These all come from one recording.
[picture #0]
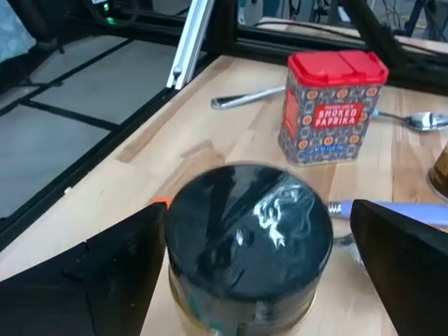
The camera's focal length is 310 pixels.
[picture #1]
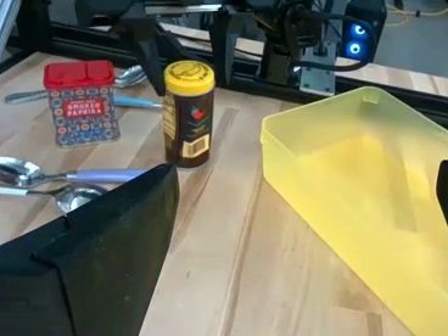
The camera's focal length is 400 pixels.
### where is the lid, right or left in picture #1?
left

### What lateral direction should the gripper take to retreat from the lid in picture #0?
left

